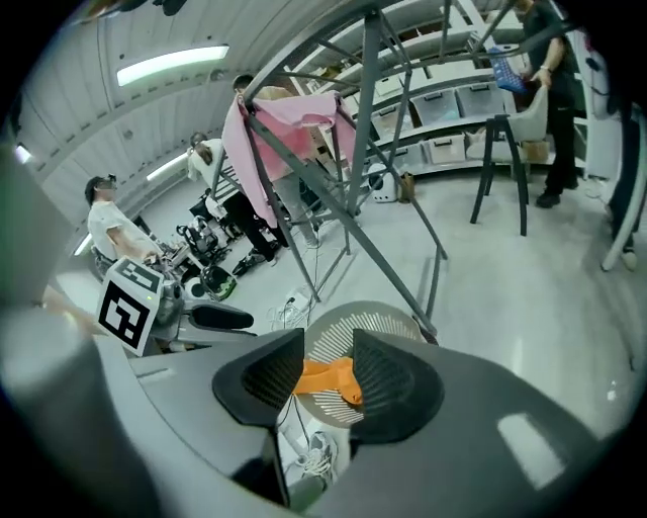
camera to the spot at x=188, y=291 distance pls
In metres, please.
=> 1.527 m.
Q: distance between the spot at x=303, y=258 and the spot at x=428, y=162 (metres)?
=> 1.618 m.
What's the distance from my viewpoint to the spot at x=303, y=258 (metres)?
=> 1.444 m.
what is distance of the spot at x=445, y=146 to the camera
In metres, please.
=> 1.031 m.
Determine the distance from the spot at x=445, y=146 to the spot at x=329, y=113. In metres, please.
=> 1.386 m.
